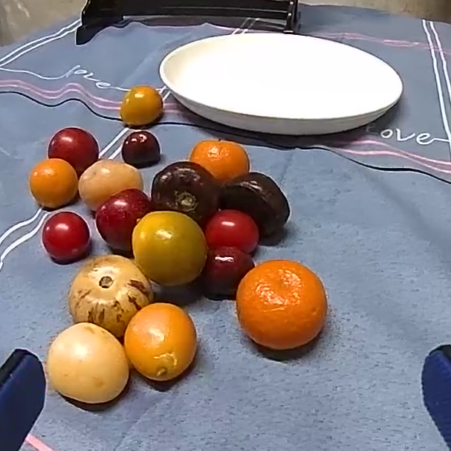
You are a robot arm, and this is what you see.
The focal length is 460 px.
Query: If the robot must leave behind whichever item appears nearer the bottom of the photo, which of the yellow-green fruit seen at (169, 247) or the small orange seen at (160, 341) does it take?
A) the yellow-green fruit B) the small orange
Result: A
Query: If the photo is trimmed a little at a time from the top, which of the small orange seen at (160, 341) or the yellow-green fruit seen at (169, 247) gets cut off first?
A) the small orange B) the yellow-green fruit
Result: B
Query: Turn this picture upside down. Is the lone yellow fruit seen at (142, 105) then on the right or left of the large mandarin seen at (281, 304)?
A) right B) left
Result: A
